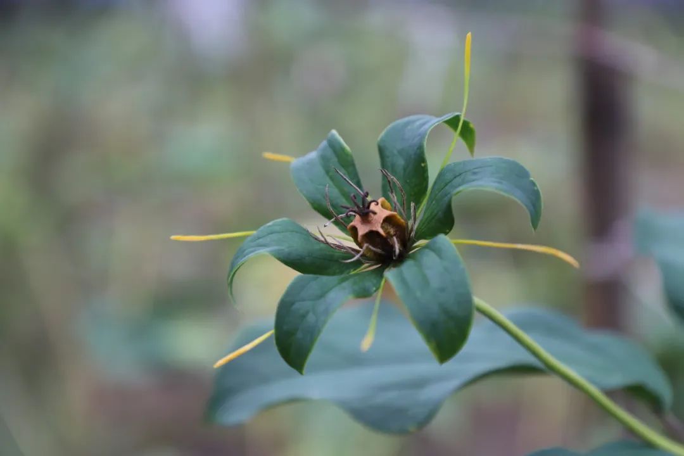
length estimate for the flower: 3.5 in
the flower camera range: 8.5 in
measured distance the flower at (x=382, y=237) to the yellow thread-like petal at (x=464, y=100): 1.5 in
